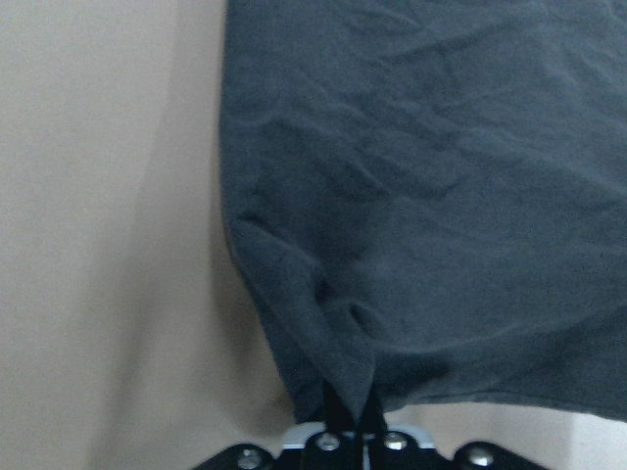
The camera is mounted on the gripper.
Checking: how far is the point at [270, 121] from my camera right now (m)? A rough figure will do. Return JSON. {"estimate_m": 0.18}
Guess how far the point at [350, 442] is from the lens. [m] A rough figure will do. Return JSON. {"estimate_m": 0.11}
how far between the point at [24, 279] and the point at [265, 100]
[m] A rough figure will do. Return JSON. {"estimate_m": 0.11}
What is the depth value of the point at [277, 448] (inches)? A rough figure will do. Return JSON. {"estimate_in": 7}
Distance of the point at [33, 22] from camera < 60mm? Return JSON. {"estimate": false}
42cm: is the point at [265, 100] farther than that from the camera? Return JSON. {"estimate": false}
